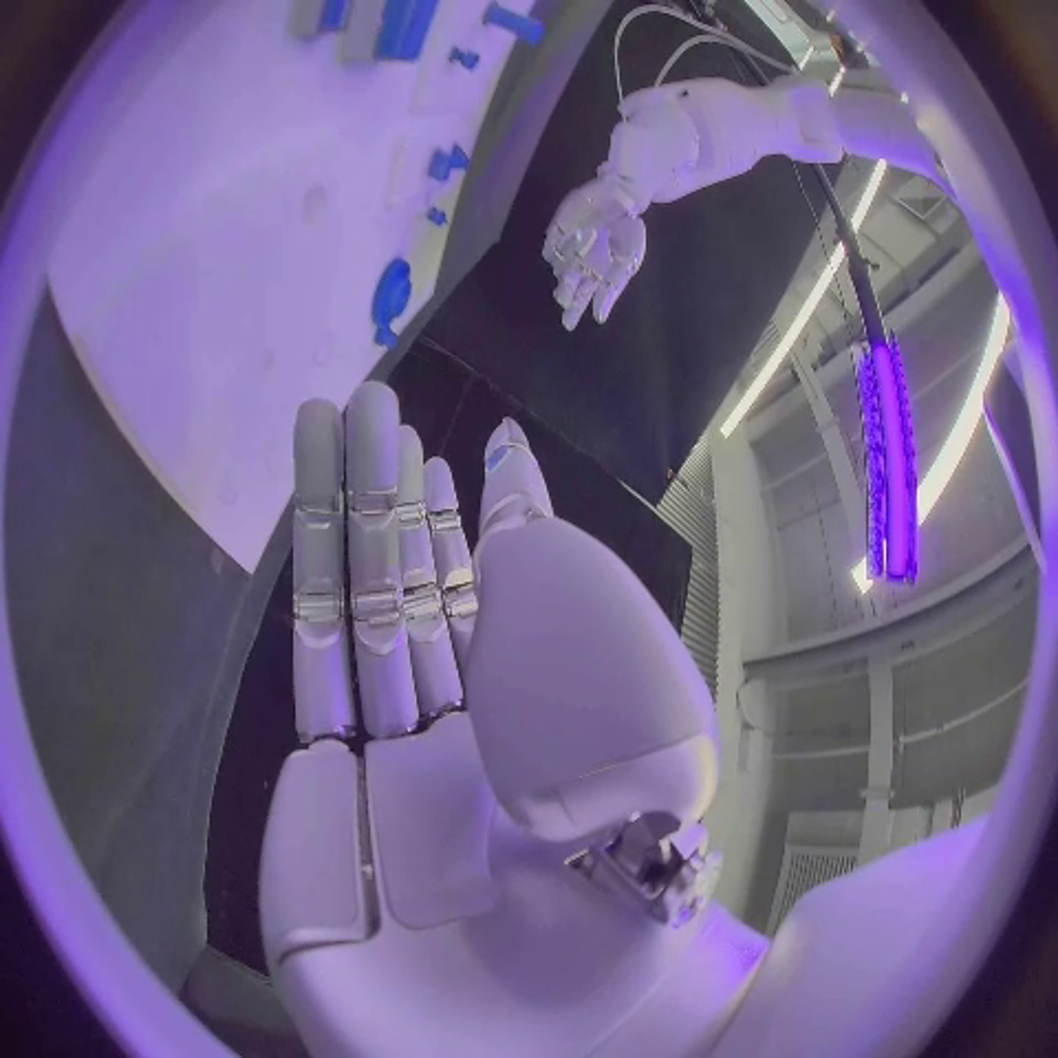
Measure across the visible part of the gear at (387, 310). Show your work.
True size ≈ 7.8 cm
Endpoints: (377, 344), (403, 258)
Size in pixels = sqrt((403 - 377)^2 + (344 - 258)^2) = 90 px
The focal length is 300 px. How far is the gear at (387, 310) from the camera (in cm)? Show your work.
Distance = focal length * true size / size in pixels = 300 * 7.8 / 90 = 26.0 cm
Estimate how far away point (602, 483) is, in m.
1.17
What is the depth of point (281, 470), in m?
0.20
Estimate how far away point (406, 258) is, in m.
0.25
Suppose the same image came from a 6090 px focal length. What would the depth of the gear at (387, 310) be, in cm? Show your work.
Distance = focal length * true size / size in pixels = 6090 * 7.8 / 90 = 527.8 cm
